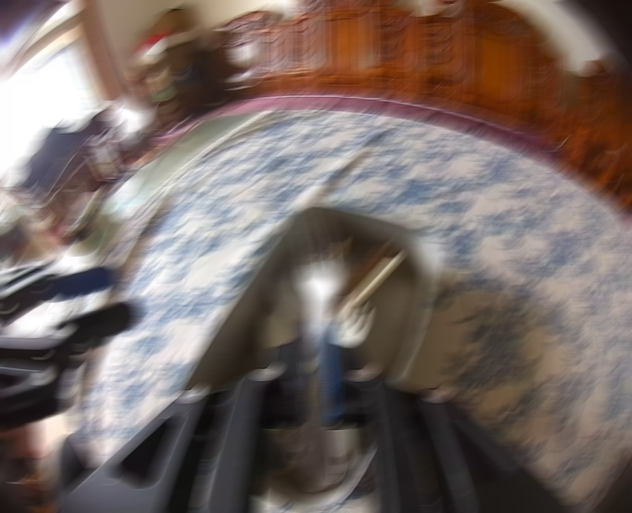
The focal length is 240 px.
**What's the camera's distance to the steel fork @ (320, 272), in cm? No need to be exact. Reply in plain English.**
The steel fork @ (320, 272) has a depth from the camera of 18cm.

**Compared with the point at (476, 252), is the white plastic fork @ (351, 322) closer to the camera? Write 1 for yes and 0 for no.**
1

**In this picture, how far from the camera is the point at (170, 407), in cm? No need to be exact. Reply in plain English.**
The distance between the lens and the point at (170, 407) is 6cm.

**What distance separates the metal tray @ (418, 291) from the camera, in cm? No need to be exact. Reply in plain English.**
From the viewpoint of this photo, the metal tray @ (418, 291) is 20cm away.

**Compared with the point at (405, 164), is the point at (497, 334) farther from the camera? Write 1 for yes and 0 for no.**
0

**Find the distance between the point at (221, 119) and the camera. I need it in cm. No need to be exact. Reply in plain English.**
From where the picture was taken, the point at (221, 119) is about 65cm away.

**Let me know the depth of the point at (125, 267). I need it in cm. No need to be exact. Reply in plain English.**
The distance between the lens and the point at (125, 267) is 29cm.

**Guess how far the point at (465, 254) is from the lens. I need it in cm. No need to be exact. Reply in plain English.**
In camera coordinates, the point at (465, 254) has a depth of 22cm.

